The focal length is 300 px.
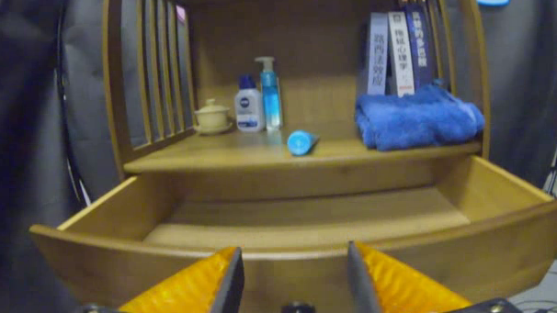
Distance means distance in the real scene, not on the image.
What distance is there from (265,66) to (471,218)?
0.556 metres

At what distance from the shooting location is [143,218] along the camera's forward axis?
431 millimetres

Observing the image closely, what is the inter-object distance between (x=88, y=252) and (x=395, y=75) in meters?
0.557

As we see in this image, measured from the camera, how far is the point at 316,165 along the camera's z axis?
1.253ft

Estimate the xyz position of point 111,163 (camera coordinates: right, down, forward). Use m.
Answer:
(-0.476, 0.032, 0.767)

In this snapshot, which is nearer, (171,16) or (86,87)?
(171,16)

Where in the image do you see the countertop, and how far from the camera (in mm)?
(215, 157), 442 mm

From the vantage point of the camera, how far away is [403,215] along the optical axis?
1.369 feet

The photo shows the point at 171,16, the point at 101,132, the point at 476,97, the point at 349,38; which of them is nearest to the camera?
the point at 476,97

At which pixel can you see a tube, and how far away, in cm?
[301,141], 40.1 cm

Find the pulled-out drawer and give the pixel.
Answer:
[307,251]

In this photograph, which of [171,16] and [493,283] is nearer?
[493,283]

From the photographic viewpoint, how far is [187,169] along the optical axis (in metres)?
0.409

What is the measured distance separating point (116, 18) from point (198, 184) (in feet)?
1.203

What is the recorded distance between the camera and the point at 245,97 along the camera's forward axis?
0.643 m

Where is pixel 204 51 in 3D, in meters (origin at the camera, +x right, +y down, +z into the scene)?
(-0.194, -0.304, 0.712)

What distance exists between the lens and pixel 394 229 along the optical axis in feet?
1.252

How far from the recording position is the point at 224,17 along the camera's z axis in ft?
2.233

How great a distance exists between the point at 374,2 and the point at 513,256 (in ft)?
2.300

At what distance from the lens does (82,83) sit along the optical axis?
2.268 feet
